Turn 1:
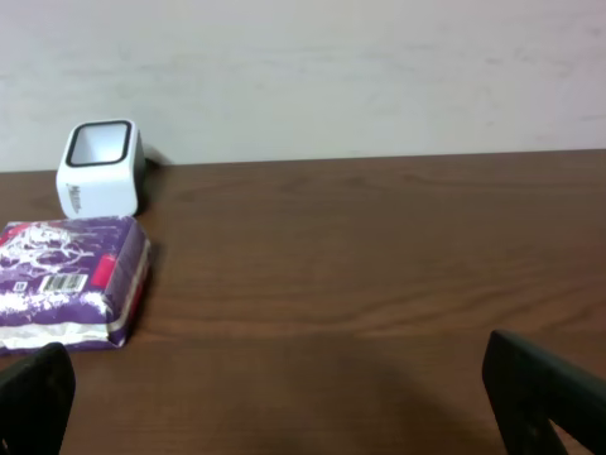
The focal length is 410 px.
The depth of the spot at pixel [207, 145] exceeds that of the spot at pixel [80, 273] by 30.3 cm.
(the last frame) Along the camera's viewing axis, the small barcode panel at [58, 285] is 28.5 cm out.
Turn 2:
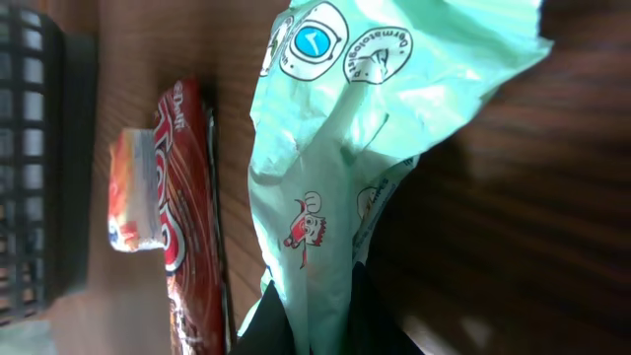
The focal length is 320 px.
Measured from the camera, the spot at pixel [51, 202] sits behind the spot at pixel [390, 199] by 24.3 cm.
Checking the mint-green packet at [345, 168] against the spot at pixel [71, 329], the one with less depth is the mint-green packet at [345, 168].
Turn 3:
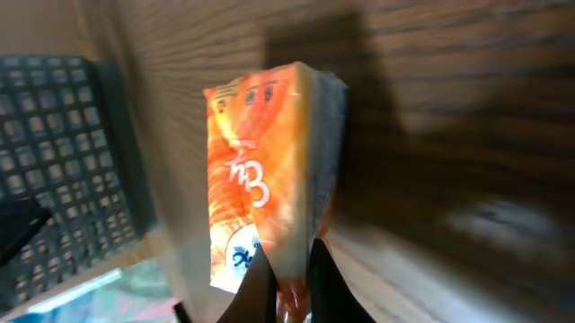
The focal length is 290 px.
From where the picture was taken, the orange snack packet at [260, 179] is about 8.2 cm away.
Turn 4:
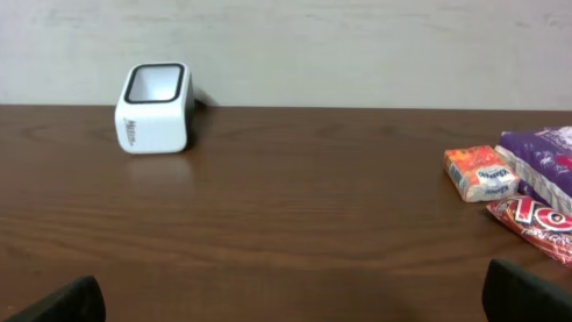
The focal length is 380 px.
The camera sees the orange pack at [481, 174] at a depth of 38.6 cm.
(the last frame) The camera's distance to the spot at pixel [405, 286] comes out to 30.1 cm.
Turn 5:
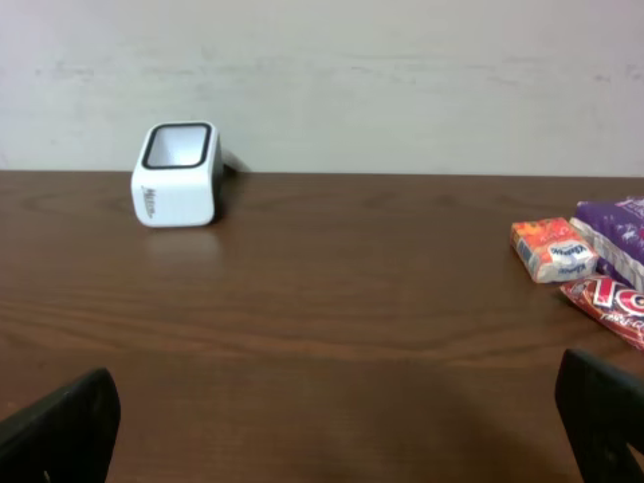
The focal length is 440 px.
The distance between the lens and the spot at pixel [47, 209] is 54.4 cm.
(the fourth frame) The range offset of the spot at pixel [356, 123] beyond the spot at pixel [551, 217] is 23.2 cm.
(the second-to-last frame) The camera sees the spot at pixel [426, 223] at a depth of 36.6 cm.
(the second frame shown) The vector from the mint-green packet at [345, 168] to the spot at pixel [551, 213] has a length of 4.6 cm.
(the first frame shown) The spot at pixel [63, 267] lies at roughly 29.8 cm from the camera.
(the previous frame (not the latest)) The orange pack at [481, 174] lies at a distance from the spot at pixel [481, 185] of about 1.4 cm.
